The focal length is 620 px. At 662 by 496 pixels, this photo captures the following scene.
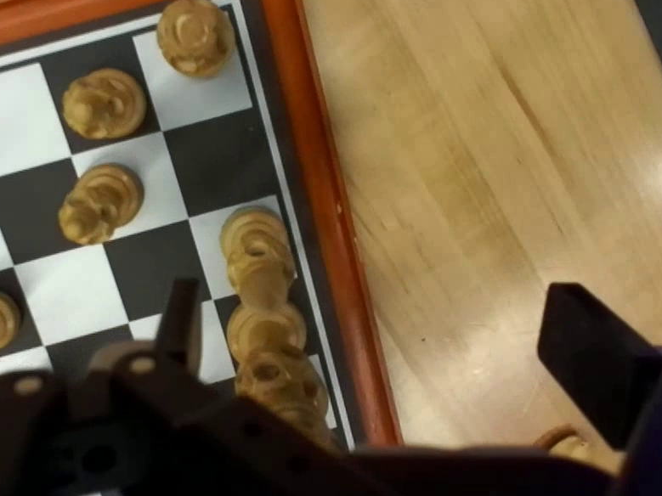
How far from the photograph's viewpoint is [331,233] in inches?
11.14

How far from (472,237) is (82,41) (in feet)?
0.66

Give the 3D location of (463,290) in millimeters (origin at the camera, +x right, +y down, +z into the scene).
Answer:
(65, 21, 321)

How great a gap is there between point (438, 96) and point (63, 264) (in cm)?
18.5

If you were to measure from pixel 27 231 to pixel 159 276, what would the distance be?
59 millimetres

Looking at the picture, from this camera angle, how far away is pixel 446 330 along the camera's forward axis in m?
0.33

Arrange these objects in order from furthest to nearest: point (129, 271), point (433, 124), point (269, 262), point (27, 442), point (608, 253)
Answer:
point (608, 253), point (433, 124), point (129, 271), point (269, 262), point (27, 442)

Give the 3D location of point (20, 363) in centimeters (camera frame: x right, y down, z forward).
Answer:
(-14.0, 5.2, 26.9)

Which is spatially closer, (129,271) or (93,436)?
(93,436)

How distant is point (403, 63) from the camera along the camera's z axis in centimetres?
28.7

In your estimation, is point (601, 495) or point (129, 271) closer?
point (601, 495)

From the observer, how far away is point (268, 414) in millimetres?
94

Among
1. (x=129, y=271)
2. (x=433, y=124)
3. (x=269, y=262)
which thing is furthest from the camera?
(x=433, y=124)

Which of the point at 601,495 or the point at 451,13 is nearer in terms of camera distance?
the point at 601,495

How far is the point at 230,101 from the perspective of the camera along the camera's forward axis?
25.7cm

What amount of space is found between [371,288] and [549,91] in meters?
0.12

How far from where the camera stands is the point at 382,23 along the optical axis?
281 mm

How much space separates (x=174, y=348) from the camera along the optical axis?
0.12 meters

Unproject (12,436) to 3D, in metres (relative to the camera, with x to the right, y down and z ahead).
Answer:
(-0.047, 0.028, 0.089)

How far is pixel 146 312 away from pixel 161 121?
85mm

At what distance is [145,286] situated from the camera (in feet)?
0.89

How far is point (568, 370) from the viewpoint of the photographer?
0.16 meters

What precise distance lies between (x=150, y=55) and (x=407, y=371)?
0.20 m
